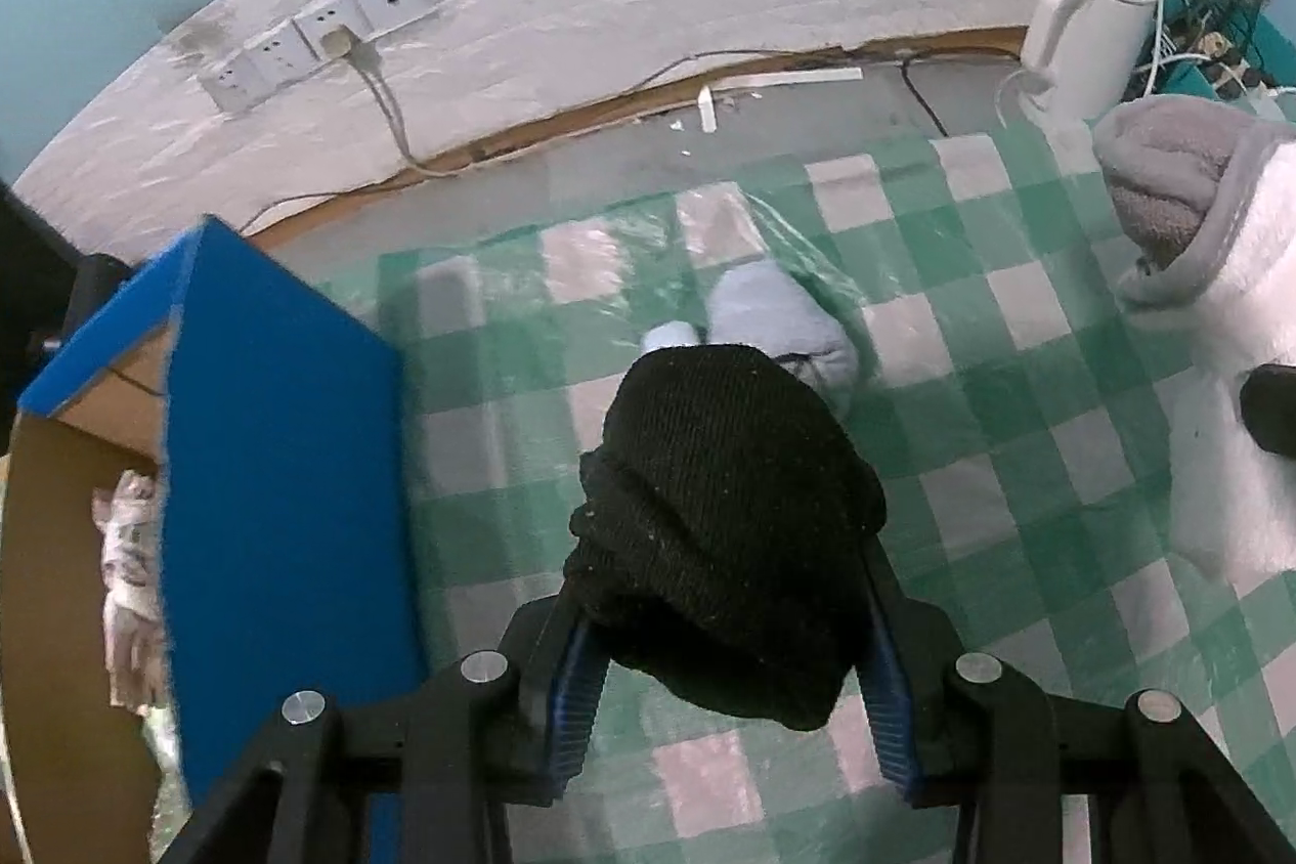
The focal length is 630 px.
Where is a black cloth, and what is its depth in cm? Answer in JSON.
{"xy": [733, 506], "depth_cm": 8.5}
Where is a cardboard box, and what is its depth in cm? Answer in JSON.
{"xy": [216, 372], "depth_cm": 13.3}
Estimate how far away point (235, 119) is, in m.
0.596
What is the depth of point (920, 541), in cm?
21.4
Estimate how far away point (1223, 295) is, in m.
0.093
